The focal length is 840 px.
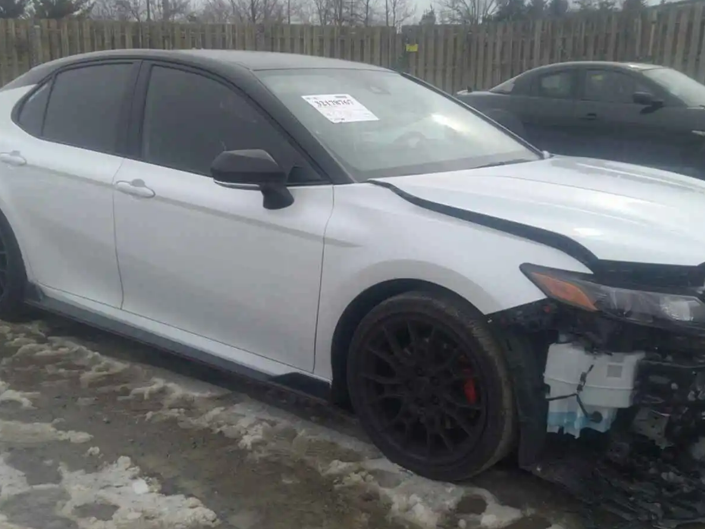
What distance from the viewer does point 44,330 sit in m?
4.95

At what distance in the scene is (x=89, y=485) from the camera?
10.4ft

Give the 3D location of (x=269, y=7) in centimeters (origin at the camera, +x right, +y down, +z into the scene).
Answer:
(-294, -899, 2999)

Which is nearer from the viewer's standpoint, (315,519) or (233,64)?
(315,519)

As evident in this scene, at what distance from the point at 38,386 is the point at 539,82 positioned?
780 centimetres

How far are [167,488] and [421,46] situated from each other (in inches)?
612

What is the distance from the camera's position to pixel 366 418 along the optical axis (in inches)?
131

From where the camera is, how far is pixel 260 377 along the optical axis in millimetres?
3612

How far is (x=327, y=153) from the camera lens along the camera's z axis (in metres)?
3.50

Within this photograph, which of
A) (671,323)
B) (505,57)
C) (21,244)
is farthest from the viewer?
(505,57)

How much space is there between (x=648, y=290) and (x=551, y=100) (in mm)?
7705

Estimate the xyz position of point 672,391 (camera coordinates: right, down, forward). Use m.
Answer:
(1.05, 0.42, 2.74)

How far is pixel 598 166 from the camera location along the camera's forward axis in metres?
4.07

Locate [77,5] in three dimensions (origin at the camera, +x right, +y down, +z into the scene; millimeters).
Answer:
(-11313, -10628, 34984)

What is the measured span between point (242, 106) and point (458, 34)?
14357 mm

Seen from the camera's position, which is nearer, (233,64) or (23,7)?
(233,64)

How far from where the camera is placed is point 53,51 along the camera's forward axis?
57.5 ft

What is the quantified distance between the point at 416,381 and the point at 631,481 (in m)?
0.84

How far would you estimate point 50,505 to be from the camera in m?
3.01

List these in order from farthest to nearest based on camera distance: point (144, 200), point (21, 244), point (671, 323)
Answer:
point (21, 244)
point (144, 200)
point (671, 323)

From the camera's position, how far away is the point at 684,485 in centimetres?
290

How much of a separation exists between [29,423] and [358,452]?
58.6 inches
